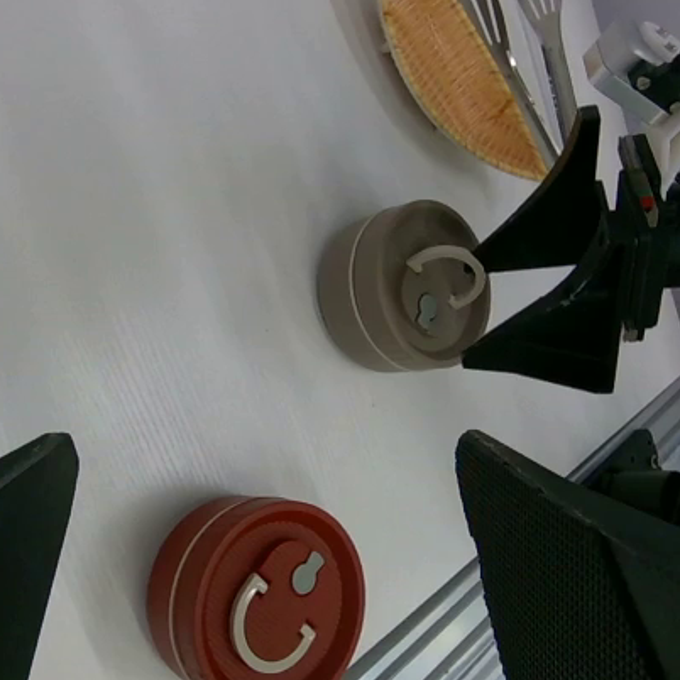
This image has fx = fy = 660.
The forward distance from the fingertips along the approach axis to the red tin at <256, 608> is 43mm.
